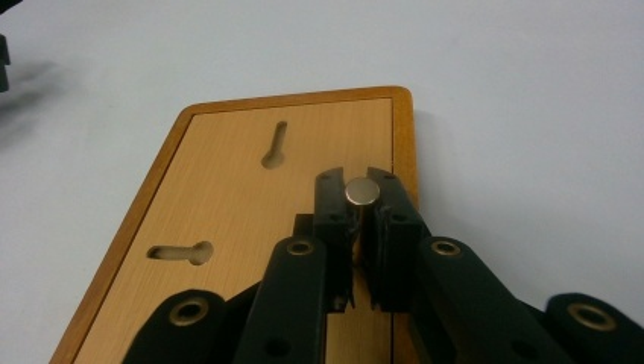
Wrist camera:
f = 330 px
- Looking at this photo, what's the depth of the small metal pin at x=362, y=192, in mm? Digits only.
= 91
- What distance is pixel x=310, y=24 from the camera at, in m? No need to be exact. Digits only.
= 0.24
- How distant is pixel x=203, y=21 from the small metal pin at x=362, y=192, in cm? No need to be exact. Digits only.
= 25
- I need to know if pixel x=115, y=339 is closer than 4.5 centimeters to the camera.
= No.
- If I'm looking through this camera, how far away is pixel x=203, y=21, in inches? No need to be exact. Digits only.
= 11
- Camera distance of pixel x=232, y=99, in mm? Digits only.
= 207
